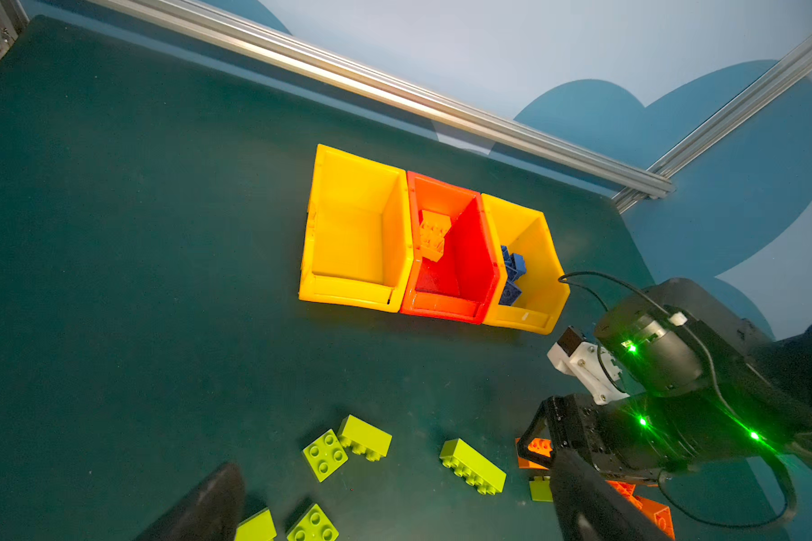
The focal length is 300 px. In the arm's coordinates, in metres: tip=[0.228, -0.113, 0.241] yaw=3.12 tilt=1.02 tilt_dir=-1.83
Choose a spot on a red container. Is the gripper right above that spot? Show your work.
Red container: pixel (452, 285)
Going straight down, the gripper lands at: (298, 476)
Offset right in the picture ≈ 0.188 m
Offset up in the picture ≈ 0.227 m
Picture right, in the arm's axes = (cos(yaw), sin(yaw)) = (cos(3.12), sin(3.12)) = (-1.000, 0.022)
Picture up, in the arm's axes = (-sin(yaw), cos(yaw)) = (-0.022, -1.000)
Move = offset right · picture right + offset up · picture up = 0.188 · (-1.000, 0.022) + 0.227 · (-0.022, -1.000) = (-0.193, -0.223) m
Goal = tip + move = (0.228, -0.113) + (-0.193, -0.223) = (0.035, -0.336) m
Length of the move = √((-0.193)² + (-0.223)²) = 0.295 m
Lined up (within 0.02 m)? 0.295 ≥ 0.02, so no
